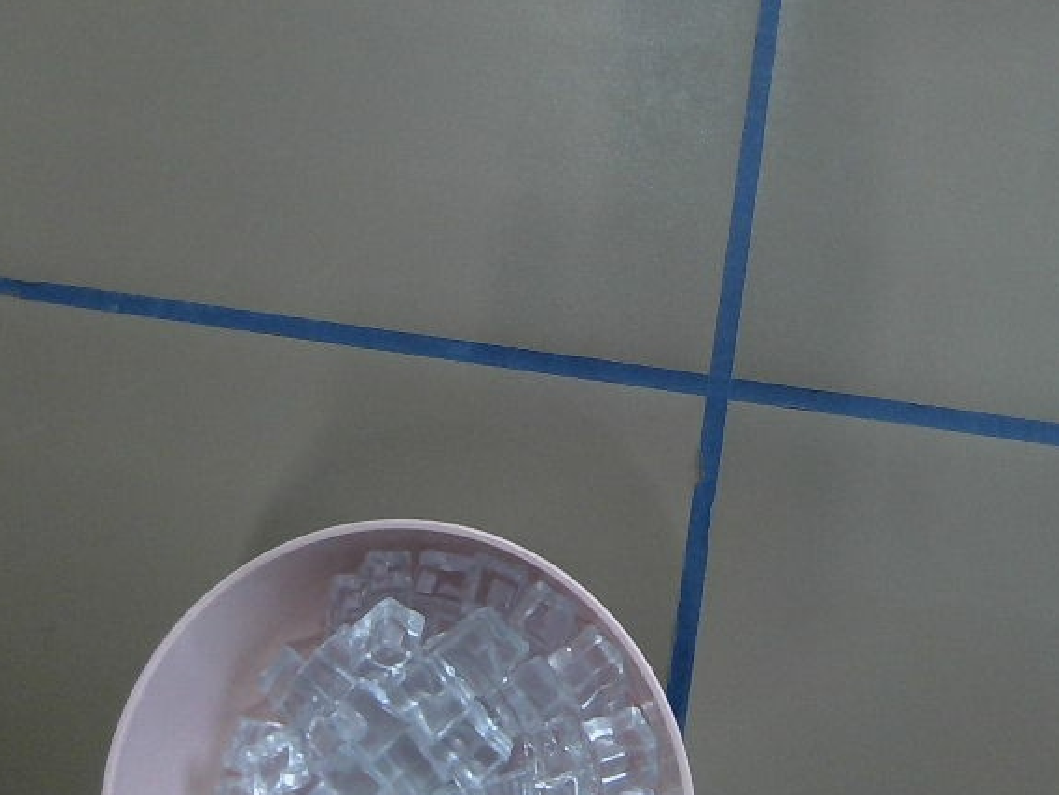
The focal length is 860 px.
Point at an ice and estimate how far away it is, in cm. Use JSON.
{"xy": [547, 614], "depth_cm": 32.7}
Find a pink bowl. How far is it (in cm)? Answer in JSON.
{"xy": [194, 685], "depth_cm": 32.2}
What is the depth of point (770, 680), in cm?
37.8
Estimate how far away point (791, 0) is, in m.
0.416
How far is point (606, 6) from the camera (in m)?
0.421
